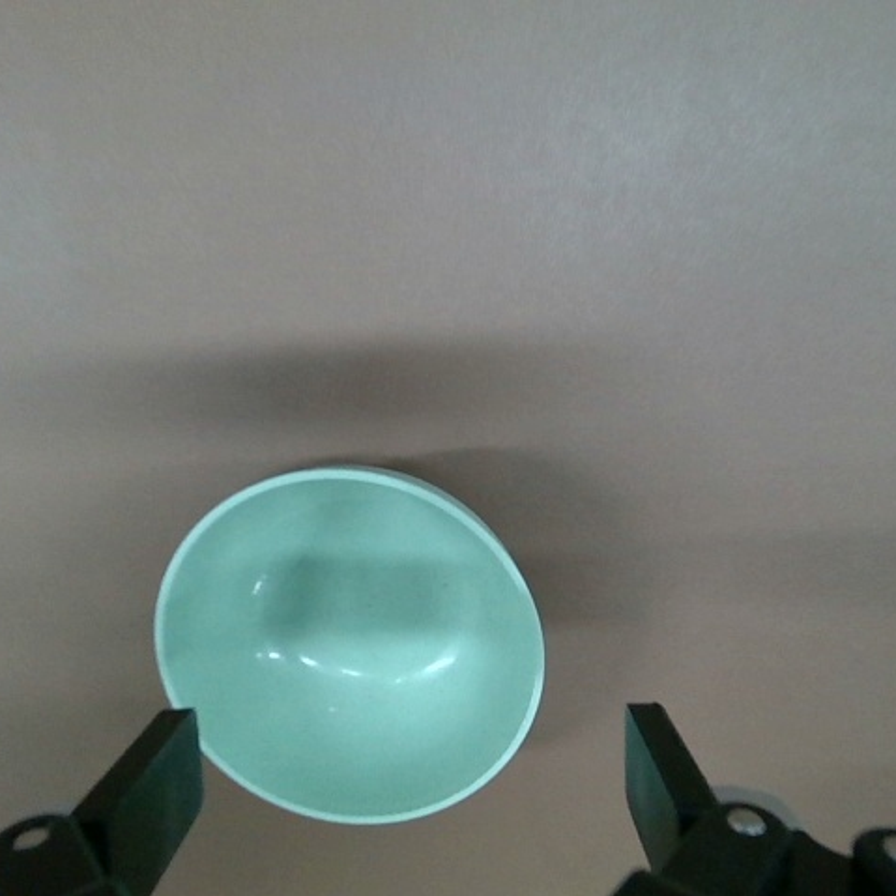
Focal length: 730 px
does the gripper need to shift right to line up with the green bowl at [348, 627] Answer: No
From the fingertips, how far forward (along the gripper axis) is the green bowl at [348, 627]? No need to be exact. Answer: The green bowl at [348, 627]: 14 cm.
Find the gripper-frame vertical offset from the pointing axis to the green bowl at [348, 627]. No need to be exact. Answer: Move the gripper 3 cm down.
